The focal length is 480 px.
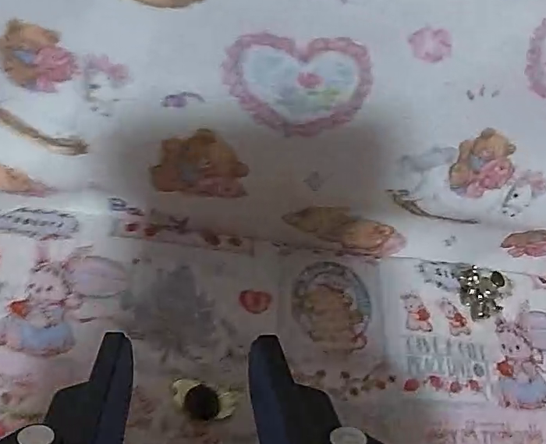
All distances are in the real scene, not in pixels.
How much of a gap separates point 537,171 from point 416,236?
52 millimetres

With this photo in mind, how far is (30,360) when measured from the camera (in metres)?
0.133

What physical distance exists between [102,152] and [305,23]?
73mm

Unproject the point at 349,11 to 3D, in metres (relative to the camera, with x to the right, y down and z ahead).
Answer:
(0.019, -0.048, 0.102)

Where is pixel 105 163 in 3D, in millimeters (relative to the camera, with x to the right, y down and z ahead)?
(-52, -19, 142)

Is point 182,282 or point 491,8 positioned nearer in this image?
point 491,8

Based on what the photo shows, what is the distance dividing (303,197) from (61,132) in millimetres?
78

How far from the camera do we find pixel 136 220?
0.558ft

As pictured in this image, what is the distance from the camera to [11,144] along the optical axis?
0.137 metres

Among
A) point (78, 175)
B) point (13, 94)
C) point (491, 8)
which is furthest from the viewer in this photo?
point (78, 175)

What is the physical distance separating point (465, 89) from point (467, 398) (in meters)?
0.099

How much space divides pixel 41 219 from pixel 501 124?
162mm

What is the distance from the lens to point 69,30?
0.349ft

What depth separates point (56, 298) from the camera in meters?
0.149

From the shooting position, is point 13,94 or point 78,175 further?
point 78,175

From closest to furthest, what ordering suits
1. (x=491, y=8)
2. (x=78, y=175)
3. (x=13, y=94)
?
(x=491, y=8) < (x=13, y=94) < (x=78, y=175)

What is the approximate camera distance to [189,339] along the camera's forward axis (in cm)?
14.7

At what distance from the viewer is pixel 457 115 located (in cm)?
12.2

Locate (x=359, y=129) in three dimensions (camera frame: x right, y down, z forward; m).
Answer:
(0.024, -0.025, 0.127)

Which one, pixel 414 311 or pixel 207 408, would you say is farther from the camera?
pixel 414 311

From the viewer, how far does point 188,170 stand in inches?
5.58

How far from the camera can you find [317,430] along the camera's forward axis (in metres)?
0.082

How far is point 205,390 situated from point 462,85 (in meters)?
0.112
